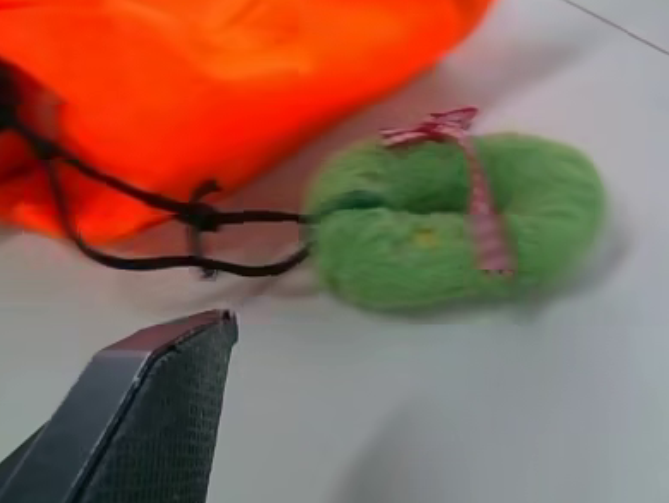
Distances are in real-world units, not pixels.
The distance from the spot at pixel x=16, y=472 to the spot at pixel x=326, y=74 is 14 cm.
Between the spot at pixel x=566, y=249 and the spot at pixel x=625, y=18, the one that comes first in depth is the spot at pixel x=566, y=249.
In camera coordinates, the spot at pixel x=582, y=236 has a depth of 17 cm.
The depth at the spot at pixel x=542, y=47 is 25 cm.
The spot at pixel x=326, y=74 sits 18 cm from the camera.
The distance between the lens and the spot at pixel x=16, y=472 is 6 cm.
Between the spot at pixel x=566, y=249 and the spot at pixel x=625, y=18, the distance is 15 cm.
